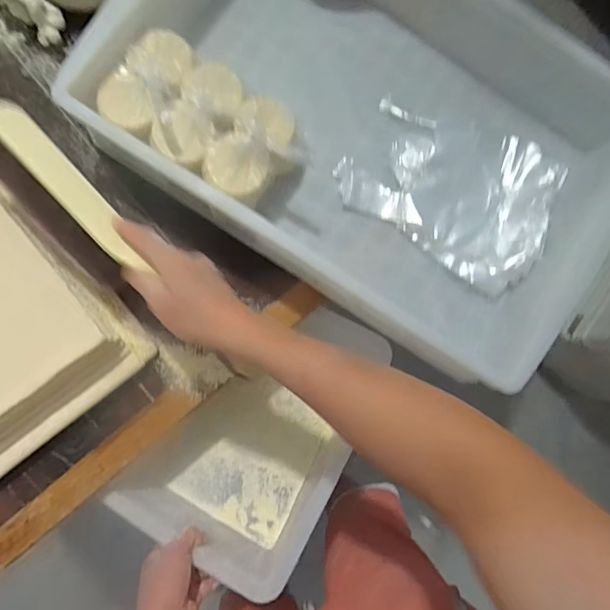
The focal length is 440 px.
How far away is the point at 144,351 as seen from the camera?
54.4cm

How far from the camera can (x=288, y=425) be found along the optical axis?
68.2 cm

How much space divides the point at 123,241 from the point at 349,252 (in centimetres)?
28.2

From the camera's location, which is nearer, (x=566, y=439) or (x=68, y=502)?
(x=68, y=502)

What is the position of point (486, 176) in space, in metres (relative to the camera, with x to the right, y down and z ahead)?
(0.260, -0.184, 0.629)

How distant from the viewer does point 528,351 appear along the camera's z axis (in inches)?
20.18

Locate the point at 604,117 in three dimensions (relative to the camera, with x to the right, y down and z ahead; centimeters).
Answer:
(42.1, -26.3, 61.8)

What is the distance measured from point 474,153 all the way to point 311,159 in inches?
9.17

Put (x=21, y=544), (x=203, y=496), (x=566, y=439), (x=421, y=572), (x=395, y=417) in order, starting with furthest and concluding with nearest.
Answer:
(x=566, y=439) → (x=203, y=496) → (x=421, y=572) → (x=21, y=544) → (x=395, y=417)

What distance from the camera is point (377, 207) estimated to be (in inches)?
23.47

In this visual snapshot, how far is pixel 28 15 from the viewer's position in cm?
54.1

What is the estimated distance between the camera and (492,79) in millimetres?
706

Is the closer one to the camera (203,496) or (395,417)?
(395,417)

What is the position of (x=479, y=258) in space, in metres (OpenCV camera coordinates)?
(0.241, -0.064, 0.607)

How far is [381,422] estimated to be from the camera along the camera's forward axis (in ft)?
1.196

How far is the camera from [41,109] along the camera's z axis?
584mm

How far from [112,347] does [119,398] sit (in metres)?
0.086

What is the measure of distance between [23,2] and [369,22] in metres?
0.458

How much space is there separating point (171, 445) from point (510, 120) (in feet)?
2.399

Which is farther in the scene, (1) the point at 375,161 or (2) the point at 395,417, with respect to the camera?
(1) the point at 375,161

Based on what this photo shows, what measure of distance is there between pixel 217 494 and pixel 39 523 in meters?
0.230

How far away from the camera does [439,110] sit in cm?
61.5

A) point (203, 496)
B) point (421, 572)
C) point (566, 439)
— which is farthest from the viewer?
point (566, 439)
